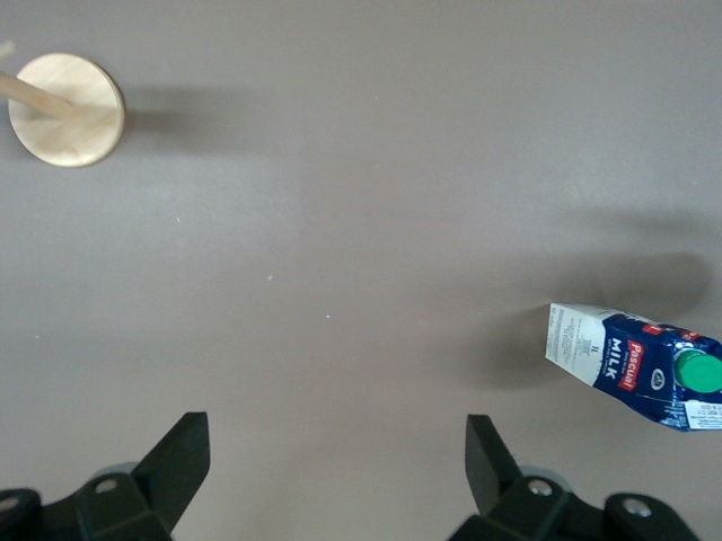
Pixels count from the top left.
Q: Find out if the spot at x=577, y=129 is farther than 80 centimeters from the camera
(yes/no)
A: No
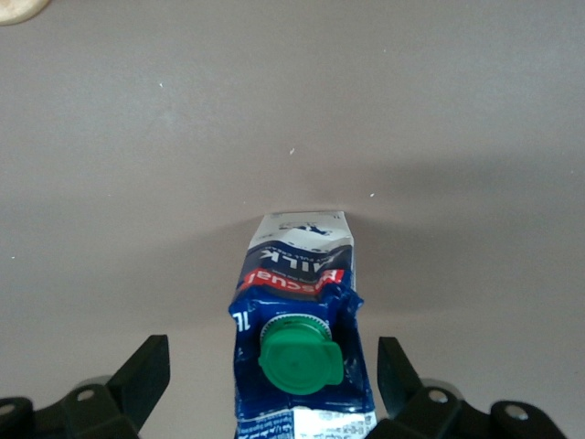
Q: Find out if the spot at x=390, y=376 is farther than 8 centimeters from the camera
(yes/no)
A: Yes
